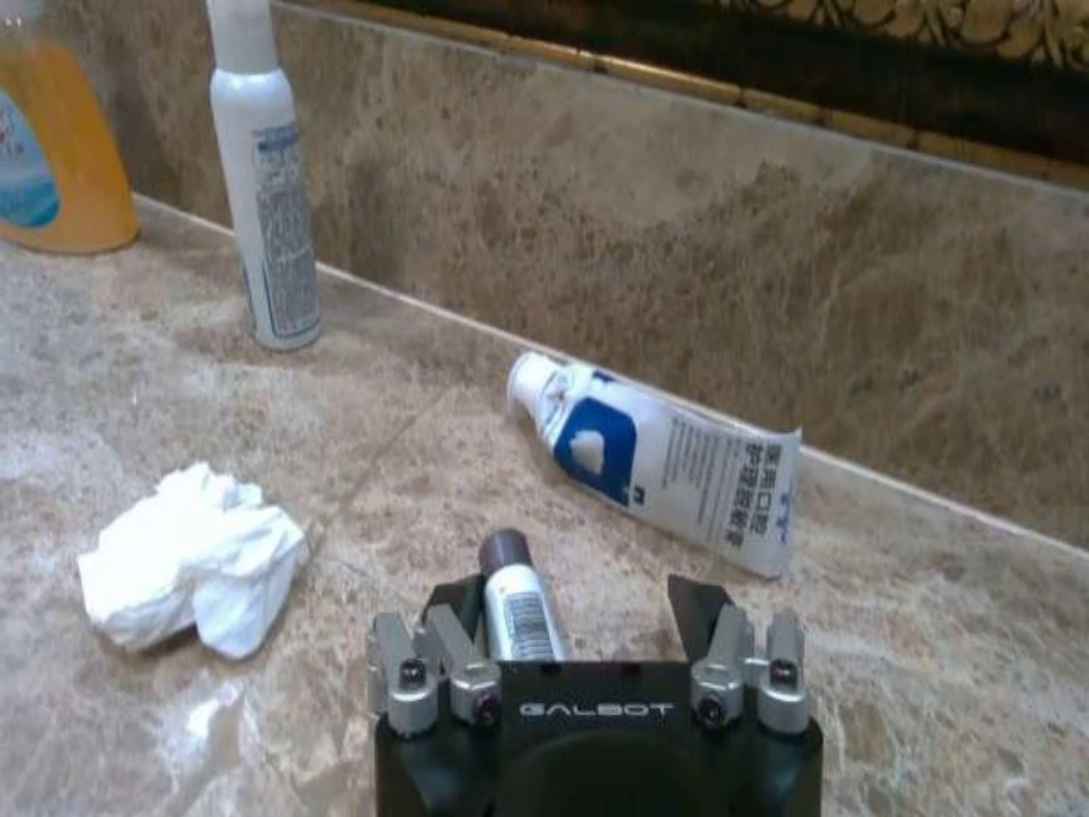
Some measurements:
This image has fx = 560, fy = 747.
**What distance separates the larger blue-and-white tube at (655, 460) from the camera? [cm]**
About 24 centimetres.

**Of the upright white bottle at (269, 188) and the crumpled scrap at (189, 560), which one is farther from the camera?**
The upright white bottle.

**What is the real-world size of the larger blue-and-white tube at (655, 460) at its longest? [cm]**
About 12 centimetres.

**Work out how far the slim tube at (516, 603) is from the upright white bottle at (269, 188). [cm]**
About 21 centimetres.

